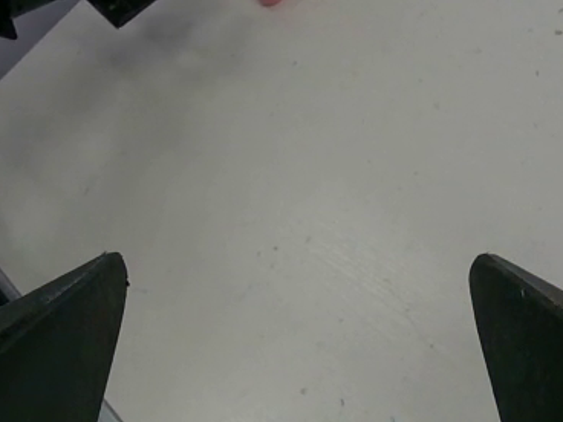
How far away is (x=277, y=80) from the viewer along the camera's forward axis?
0.604 meters

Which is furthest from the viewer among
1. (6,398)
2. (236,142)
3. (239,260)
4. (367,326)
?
(236,142)

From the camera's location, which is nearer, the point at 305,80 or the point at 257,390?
the point at 257,390

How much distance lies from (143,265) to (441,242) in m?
0.269

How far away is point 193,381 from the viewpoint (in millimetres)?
488

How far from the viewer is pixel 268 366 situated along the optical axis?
472 mm

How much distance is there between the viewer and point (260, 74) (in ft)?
2.027

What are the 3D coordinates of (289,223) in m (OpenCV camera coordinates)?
(0.008, 0.011, 0.523)

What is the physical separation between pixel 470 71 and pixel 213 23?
0.992 ft

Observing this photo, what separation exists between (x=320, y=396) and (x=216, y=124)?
291 mm

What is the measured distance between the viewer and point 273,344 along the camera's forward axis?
478mm

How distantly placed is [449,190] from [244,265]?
0.183m

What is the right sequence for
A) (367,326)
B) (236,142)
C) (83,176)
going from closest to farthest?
(367,326) < (236,142) < (83,176)

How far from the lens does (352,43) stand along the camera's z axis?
592 millimetres

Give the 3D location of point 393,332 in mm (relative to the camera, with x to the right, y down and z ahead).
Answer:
(84, 90, 447)

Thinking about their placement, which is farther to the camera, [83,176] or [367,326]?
[83,176]

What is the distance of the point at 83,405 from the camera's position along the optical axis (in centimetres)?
12.5

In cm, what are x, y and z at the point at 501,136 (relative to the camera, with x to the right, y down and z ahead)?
(18.1, -6.1, 48.8)

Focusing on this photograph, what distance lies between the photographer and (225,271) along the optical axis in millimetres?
524

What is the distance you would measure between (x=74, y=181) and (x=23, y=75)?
213 mm

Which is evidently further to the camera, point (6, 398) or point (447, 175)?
point (447, 175)

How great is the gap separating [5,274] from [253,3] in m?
0.391

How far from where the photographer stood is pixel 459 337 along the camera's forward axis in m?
0.429
